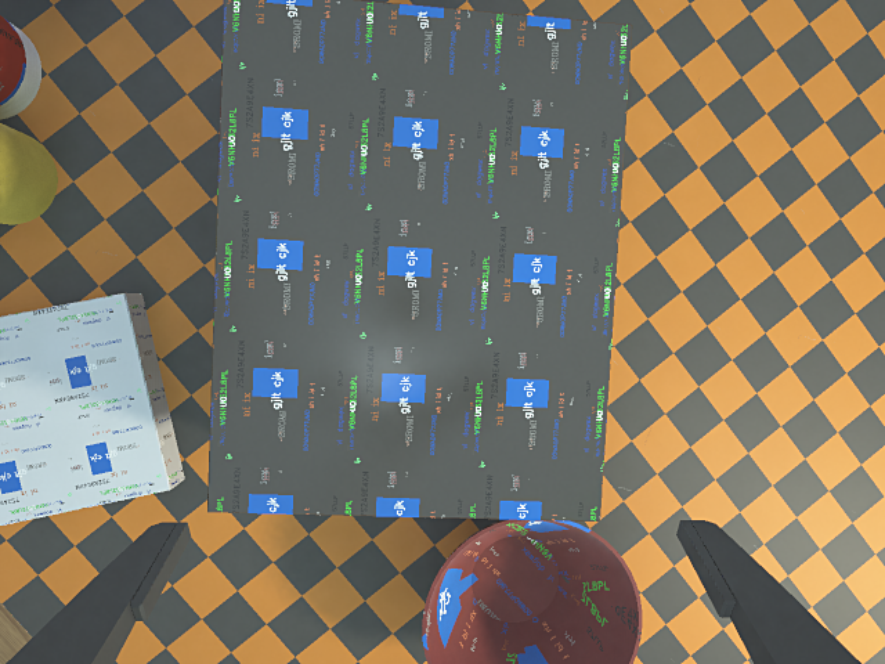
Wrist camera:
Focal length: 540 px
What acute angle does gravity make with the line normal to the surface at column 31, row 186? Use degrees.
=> ~90 deg
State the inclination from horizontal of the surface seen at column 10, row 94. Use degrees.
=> ~89 deg
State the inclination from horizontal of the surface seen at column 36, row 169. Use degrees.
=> ~90 deg
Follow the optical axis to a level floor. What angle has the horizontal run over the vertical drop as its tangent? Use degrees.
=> ~5 deg
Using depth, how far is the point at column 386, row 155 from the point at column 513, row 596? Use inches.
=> ~13 in
